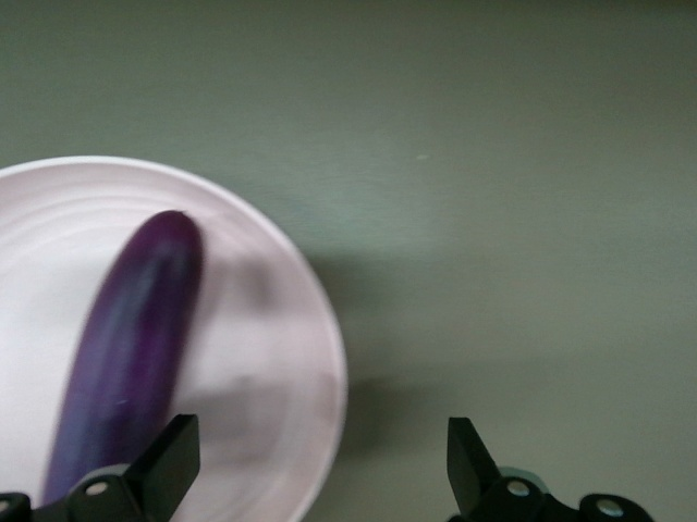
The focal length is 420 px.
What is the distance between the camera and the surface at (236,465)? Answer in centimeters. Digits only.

19.6

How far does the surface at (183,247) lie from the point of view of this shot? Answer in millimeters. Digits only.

170

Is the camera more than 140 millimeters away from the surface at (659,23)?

yes

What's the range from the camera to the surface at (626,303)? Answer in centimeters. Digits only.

23.5

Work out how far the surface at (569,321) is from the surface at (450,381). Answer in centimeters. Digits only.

7.5

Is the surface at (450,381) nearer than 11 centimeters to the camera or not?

no

